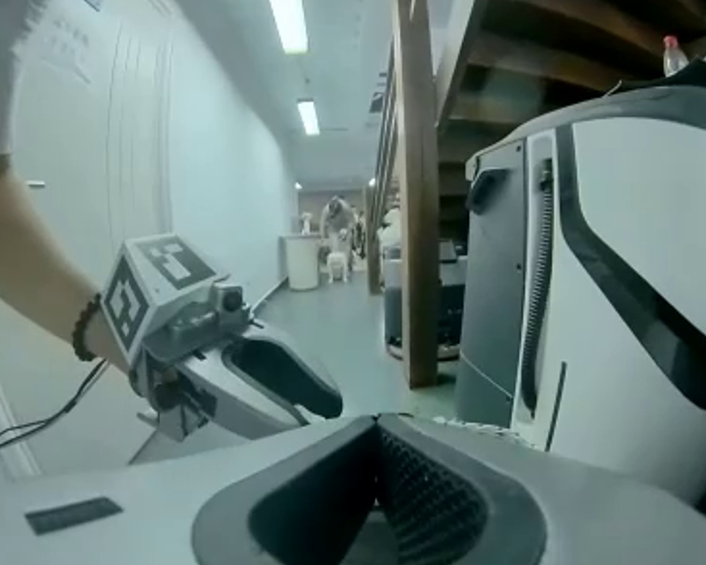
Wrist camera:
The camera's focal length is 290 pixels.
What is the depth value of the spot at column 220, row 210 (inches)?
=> I'd say 78.1 in.
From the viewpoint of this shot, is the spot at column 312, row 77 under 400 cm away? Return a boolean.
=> True
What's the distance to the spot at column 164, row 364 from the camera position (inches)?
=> Close to 6.8 in.
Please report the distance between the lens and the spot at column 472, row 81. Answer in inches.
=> The depth is 40.1 in.
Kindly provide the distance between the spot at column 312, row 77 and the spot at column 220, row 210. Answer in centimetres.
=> Roughly 183.7 cm in a straight line.
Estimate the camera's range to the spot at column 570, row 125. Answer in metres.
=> About 0.380 m.
